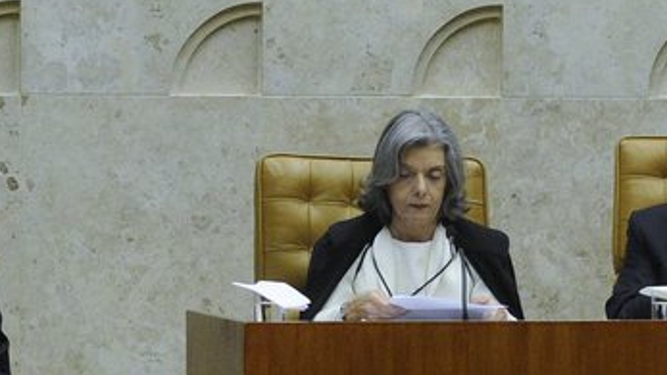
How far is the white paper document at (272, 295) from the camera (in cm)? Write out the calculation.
Edges: (234, 283), (306, 310)
True span: about 14.3 cm
Apparent span = sqrt((306 - 234)^2 + (310 - 283)^2) = 77 px
Focal length: about 4590 px
Depth = focal length * true span / apparent span = 4590 * 14.3 / 77 = 852.4 cm
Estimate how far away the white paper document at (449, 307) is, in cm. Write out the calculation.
Edges: (393, 308), (506, 309)
True span: about 20.7 cm
Apparent span = sqrt((506 - 393)^2 + (309 - 308)^2) = 113 px
Depth = focal length * true span / apparent span = 4590 * 20.7 / 113 = 840.8 cm
